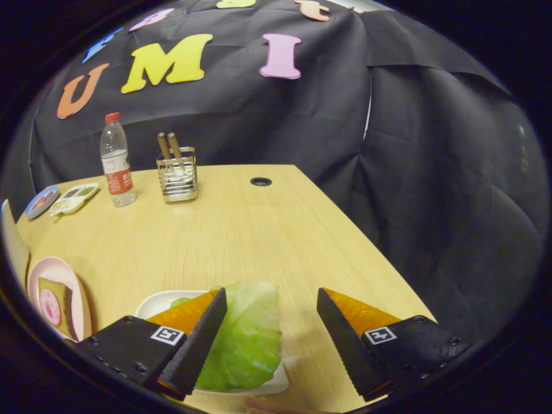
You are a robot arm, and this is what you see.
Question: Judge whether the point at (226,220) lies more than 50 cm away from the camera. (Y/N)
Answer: N

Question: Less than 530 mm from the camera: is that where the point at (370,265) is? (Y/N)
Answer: Y

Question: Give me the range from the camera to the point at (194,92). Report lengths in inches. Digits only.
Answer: 20.1

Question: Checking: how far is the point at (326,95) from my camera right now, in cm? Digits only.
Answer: 62.2

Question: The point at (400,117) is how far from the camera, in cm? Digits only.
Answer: 50.9

